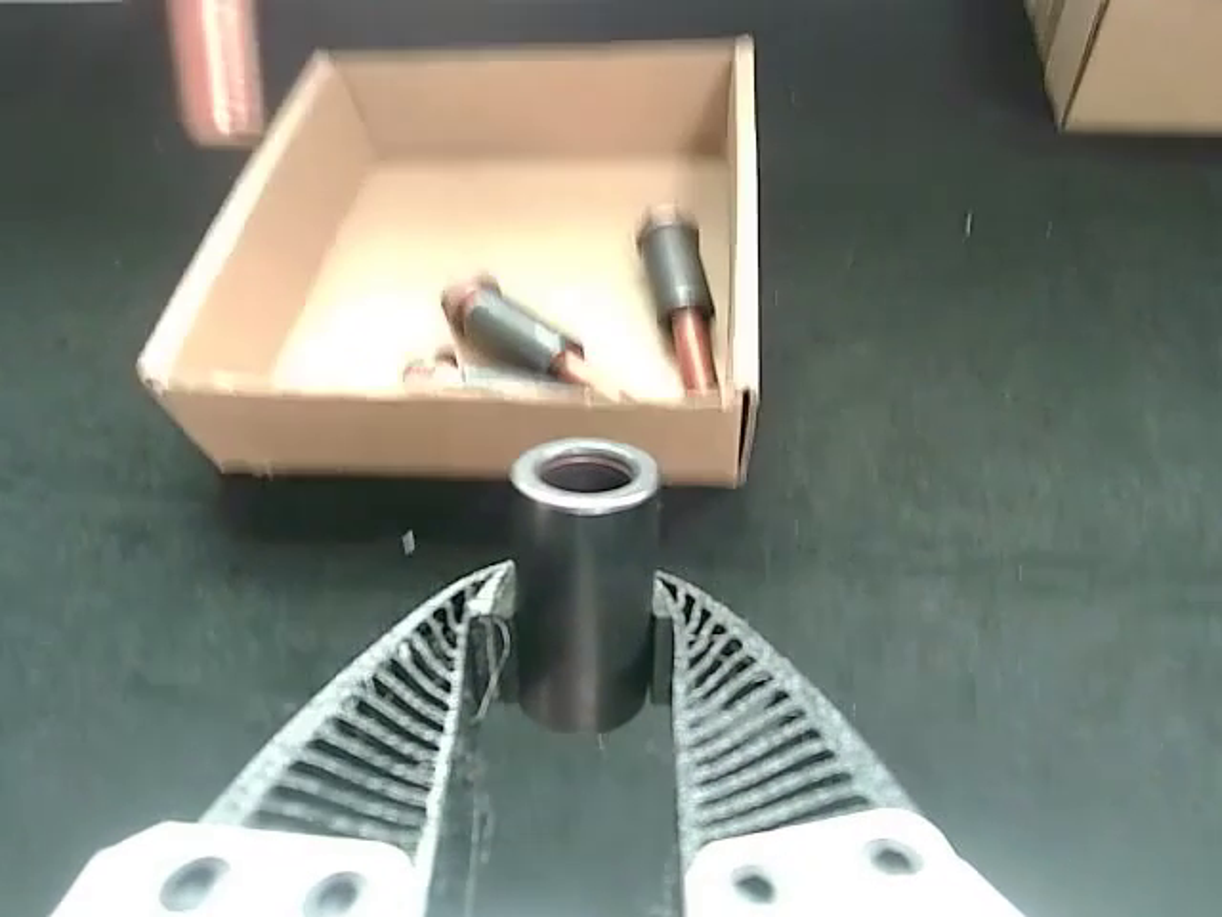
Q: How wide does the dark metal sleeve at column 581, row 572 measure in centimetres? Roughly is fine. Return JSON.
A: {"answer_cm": 2}
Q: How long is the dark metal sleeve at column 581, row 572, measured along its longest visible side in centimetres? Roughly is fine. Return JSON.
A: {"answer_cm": 4}
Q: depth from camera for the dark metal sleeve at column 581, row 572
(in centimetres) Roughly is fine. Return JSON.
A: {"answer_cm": 11}
